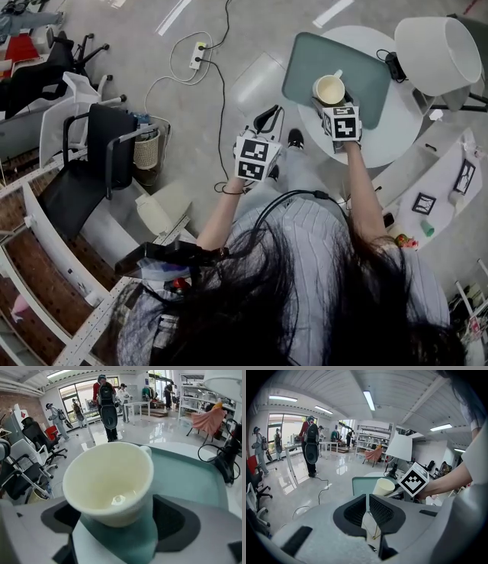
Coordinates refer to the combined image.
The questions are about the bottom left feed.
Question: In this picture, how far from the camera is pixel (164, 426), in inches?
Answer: Along the camera's viewing axis, pixel (164, 426) is 80.4 inches out.

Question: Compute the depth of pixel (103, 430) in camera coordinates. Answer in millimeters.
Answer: The distance from the camera to pixel (103, 430) is 2450 millimeters.

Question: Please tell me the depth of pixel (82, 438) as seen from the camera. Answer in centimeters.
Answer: The camera is separated from pixel (82, 438) by 223.2 centimeters.

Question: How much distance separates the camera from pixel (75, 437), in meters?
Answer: The range from the camera to pixel (75, 437) is 2.423 meters.

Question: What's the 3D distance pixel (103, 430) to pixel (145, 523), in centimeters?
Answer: As the crow flies, pixel (103, 430) to pixel (145, 523) is 279.3 centimeters.

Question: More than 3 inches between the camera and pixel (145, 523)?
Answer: Yes.

